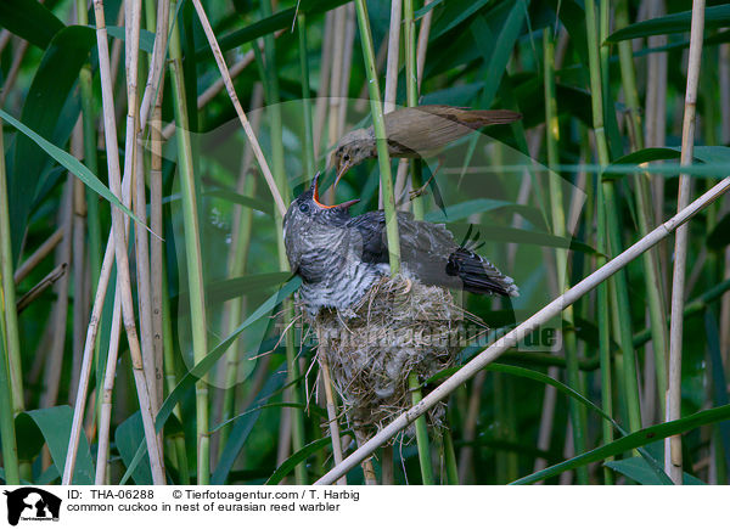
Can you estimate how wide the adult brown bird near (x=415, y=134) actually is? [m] Approx. 0.032 m
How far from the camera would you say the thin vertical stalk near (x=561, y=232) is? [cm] Approx. 72.0 cm
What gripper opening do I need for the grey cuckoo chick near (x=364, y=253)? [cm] Approx. 6.6 cm
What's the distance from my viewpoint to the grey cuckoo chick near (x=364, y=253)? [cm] Approx. 68.8 cm
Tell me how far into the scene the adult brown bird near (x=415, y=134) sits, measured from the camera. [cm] Approx. 66.3 cm
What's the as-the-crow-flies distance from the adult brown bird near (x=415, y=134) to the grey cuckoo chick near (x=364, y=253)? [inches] Approx. 3.4 in
